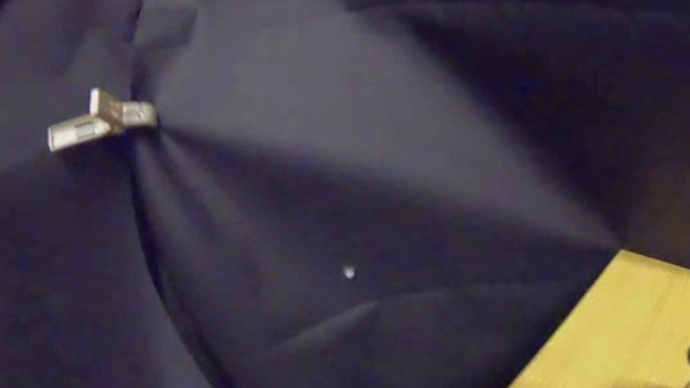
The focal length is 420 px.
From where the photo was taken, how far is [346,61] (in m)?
0.376

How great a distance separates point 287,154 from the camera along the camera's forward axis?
39.1 centimetres

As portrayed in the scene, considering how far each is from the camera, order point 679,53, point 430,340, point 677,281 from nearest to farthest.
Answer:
point 679,53, point 677,281, point 430,340

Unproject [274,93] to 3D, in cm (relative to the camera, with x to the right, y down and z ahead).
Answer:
(-7.3, -10.6, 38.1)

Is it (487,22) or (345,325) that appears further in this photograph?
(345,325)

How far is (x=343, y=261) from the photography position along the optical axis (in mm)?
424

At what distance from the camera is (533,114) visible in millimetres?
337

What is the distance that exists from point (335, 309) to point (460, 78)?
29.4 centimetres

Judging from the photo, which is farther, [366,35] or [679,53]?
[366,35]

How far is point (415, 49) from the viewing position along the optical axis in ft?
1.187

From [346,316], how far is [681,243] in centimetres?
36.3

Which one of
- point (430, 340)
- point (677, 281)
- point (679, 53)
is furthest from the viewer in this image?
point (430, 340)

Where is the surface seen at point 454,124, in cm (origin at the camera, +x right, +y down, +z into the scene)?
(9.7, -7.4, 37.1)

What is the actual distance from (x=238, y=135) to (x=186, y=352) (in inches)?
9.62

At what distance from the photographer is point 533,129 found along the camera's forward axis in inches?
13.65

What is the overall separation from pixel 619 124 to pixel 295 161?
28.7 cm

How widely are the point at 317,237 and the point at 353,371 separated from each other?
17.7 centimetres

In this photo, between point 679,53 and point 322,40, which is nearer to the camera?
point 679,53

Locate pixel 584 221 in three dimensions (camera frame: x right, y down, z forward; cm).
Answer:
(23.6, 2.7, 36.0)

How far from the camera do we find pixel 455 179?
383mm

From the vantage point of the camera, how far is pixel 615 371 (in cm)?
23.2

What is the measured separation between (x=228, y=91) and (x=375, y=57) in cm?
14.2

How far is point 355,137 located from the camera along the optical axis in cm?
38.5
